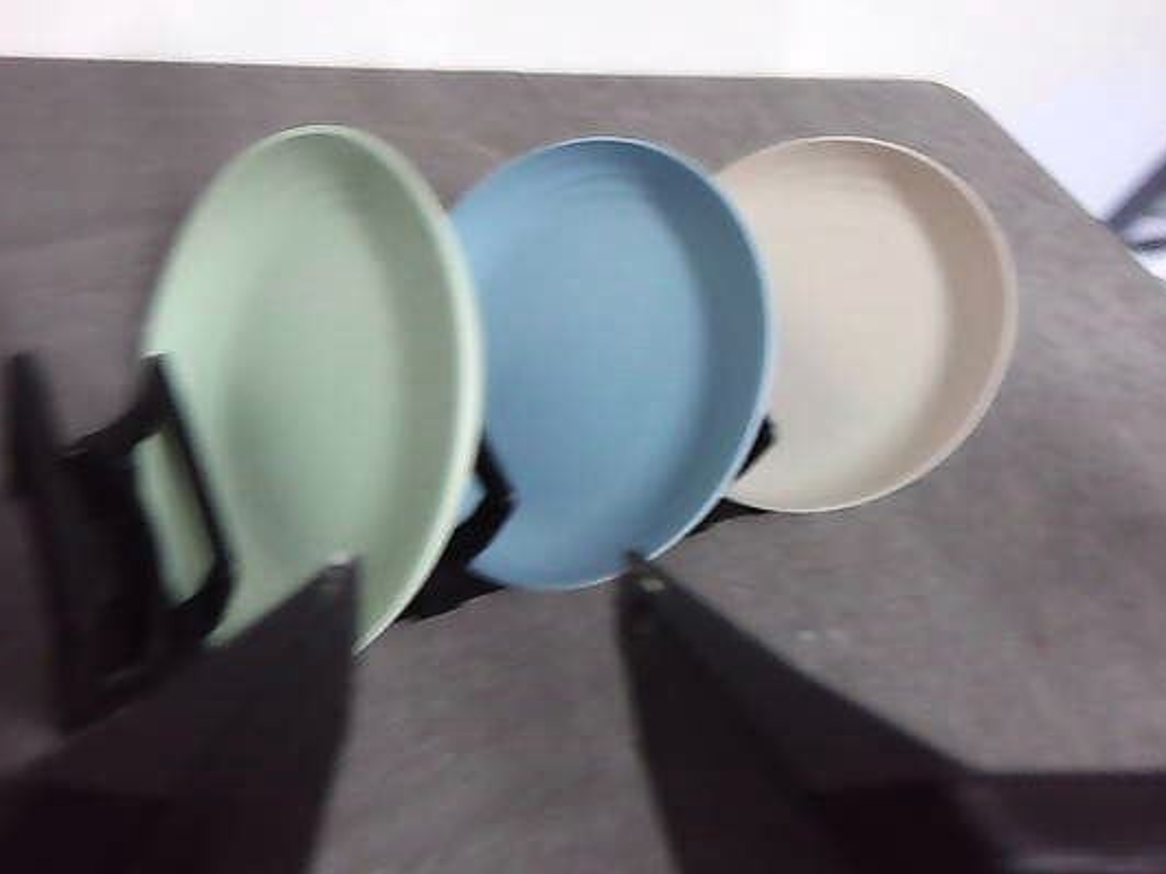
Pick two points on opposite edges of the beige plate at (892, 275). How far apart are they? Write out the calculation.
True size ≈ 18.6 cm
Opposite edges: (863, 139), (878, 494)
Size in pixels = √((878 - 863)² + (494 - 139)²) = 355 px
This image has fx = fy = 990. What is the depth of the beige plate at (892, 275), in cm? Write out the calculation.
Depth = focal length × true size / size in pixels = 990 × 18.6 / 355 = 51.9 cm
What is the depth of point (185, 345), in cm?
43.5
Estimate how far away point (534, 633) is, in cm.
46.9
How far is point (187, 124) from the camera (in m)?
0.632
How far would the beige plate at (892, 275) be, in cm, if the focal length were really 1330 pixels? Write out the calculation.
Depth = focal length × true size / size in pixels = 1330 × 18.6 / 355 = 69.7 cm
